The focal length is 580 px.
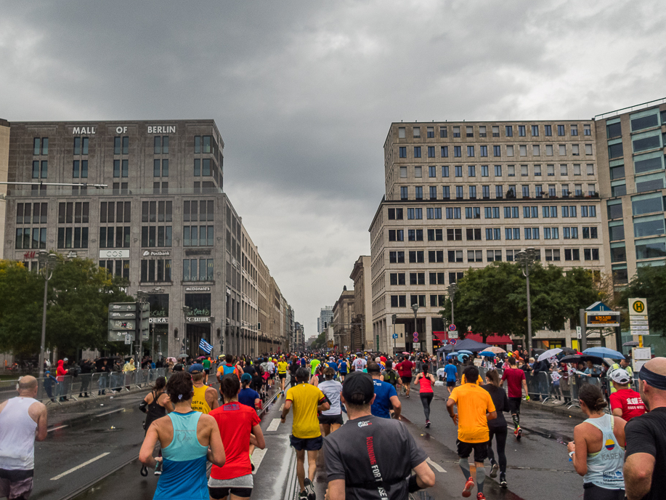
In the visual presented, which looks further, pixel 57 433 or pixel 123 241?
pixel 123 241

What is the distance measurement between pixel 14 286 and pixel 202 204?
102 feet

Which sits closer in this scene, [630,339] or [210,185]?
[630,339]

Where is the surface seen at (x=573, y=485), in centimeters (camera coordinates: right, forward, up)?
(376, 907, -368)

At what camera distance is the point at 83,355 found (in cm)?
6795

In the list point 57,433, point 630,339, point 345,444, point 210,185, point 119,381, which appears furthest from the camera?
point 210,185

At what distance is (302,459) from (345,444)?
5063 mm

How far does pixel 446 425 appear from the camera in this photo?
54.1ft

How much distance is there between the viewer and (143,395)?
104ft

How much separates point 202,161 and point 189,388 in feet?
231

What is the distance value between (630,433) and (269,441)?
11.7 meters

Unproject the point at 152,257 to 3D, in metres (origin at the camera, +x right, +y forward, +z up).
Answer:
(-21.19, 67.40, -0.91)

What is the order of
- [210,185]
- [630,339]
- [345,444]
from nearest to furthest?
1. [345,444]
2. [630,339]
3. [210,185]

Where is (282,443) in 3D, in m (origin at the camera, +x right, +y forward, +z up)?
(-1.20, 13.47, -4.54)

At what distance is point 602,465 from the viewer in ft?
16.5

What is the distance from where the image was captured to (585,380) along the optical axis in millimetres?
19650

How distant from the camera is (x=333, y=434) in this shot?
3.32 m

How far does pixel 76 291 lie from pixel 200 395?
35.0 meters

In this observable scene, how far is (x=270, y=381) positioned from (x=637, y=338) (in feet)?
76.7

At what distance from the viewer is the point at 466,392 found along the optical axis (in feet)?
25.5

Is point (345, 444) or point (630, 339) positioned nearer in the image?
point (345, 444)

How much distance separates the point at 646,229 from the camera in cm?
7047

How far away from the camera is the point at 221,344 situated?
2483 inches
